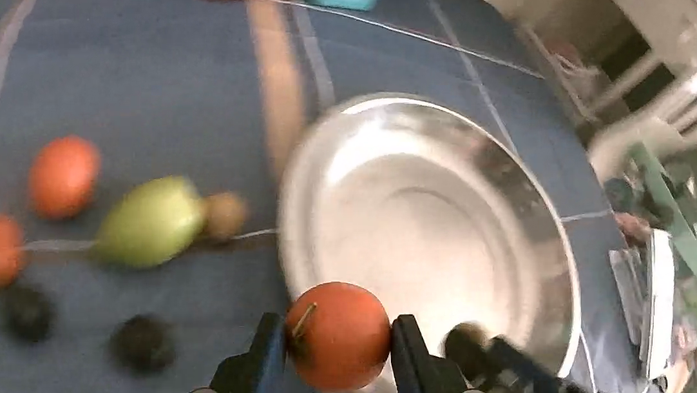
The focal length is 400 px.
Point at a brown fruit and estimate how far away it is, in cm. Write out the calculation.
Location: (224, 215)
Edges: (225, 240), (226, 192)
Apparent size = √((226 − 225)² + (240 − 192)²) = 48 px
Real size ≈ 2.4 cm
Distance from the camera = focal length × real size ÷ apparent size = 400 × 2.4 ÷ 48 = 20.0 cm
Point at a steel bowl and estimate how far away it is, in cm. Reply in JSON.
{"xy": [528, 182], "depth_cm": 29.6}
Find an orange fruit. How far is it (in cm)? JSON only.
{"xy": [339, 337], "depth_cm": 11.1}
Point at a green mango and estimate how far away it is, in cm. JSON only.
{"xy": [151, 231], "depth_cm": 16.3}
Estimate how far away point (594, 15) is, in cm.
58.1
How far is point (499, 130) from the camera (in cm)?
36.6
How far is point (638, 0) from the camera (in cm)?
38.1
